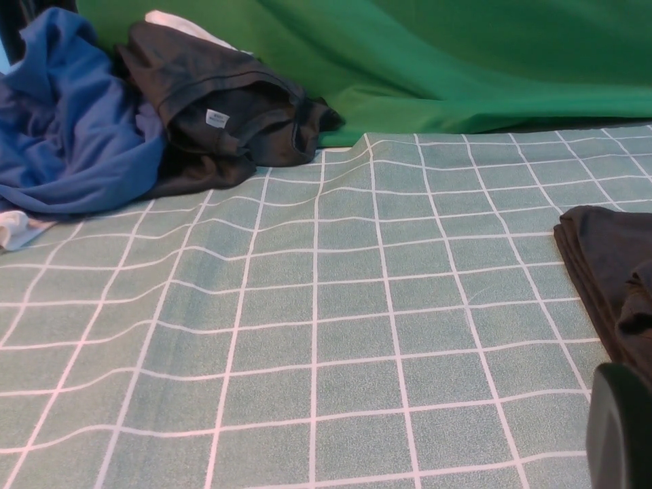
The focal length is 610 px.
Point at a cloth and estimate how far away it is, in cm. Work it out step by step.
Pixel: (66, 130)
Endpoints: (7, 75), (108, 209)
Size in the image = sqrt((108 - 7)**2 + (209 - 75)**2) = 168 px
Real size ~ 13.8 cm
Distance = focal length * real size / size in the image = 610 * 13.8 / 168 = 50.1 cm
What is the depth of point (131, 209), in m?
0.51
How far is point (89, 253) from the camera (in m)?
0.45
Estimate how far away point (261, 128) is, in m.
0.57
